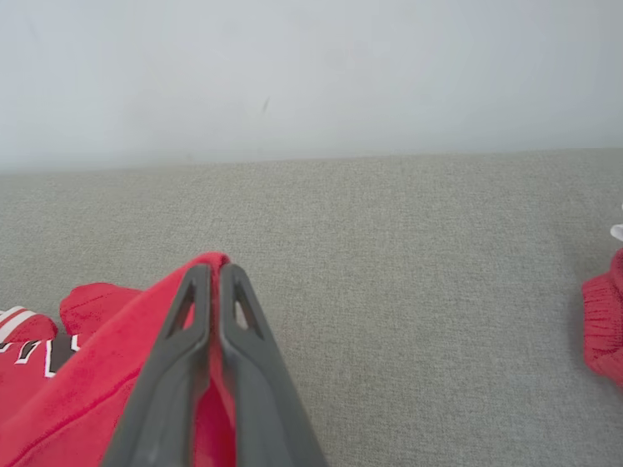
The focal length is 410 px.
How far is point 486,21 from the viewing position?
0.425m

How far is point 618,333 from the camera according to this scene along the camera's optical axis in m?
0.220

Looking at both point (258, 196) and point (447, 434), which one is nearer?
point (447, 434)

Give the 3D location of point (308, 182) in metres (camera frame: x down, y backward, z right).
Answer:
(-0.045, -0.370, -0.004)

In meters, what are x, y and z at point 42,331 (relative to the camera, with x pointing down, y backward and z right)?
(0.062, -0.229, -0.172)

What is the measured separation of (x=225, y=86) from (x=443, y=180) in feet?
0.871

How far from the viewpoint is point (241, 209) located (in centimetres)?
34.5

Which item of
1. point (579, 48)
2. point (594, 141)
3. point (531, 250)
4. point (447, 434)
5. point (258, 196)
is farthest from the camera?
point (594, 141)

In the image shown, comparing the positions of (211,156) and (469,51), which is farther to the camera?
(211,156)

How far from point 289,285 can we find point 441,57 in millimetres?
306

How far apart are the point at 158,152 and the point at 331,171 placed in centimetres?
27.1

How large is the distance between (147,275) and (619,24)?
0.477m

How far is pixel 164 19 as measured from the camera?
419 mm

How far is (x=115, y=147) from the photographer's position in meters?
0.525

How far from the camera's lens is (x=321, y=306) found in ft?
0.870

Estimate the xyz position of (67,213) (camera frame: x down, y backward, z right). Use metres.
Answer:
(-0.022, -0.358, -0.235)

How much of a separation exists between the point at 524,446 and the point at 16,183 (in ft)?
1.708

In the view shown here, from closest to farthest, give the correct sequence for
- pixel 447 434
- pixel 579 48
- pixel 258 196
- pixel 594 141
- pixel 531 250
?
1. pixel 447 434
2. pixel 531 250
3. pixel 258 196
4. pixel 579 48
5. pixel 594 141

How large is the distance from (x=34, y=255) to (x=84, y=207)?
0.071 metres

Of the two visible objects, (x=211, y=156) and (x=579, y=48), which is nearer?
(x=579, y=48)

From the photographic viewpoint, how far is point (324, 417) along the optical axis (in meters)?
0.215

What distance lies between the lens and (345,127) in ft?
1.654

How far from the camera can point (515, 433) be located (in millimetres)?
210
